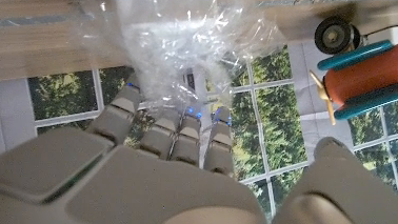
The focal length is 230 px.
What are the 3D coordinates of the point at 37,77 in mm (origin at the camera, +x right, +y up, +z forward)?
(-297, 60, 465)

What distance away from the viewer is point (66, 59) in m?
0.373

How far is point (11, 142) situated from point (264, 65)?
53.1 cm

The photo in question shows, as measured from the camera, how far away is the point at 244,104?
1.779 ft

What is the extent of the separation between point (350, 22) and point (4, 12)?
0.520 metres

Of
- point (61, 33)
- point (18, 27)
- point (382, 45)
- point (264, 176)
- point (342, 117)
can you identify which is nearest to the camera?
point (18, 27)

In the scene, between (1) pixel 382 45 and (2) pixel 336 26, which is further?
(2) pixel 336 26

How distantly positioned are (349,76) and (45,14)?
1.392 ft

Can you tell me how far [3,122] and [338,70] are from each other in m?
0.606

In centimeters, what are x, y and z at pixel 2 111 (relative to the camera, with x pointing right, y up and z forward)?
(-34.7, 0.2, 45.4)

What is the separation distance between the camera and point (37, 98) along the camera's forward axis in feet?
1.526

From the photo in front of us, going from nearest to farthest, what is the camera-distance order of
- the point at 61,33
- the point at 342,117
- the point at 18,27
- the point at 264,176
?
1. the point at 18,27
2. the point at 61,33
3. the point at 342,117
4. the point at 264,176

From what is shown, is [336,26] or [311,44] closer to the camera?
[336,26]

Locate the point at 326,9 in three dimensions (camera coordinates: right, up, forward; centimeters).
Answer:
(19.5, 14.3, 33.6)

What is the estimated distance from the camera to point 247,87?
0.546m

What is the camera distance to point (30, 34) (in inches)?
10.08

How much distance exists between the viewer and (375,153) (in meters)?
0.612

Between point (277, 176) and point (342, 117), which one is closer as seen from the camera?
point (342, 117)

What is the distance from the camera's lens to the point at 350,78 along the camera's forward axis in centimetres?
37.8

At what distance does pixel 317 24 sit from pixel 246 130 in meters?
0.254

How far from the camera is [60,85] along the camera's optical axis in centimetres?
47.3

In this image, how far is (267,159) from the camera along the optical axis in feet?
1.806

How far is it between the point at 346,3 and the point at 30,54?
43.7cm
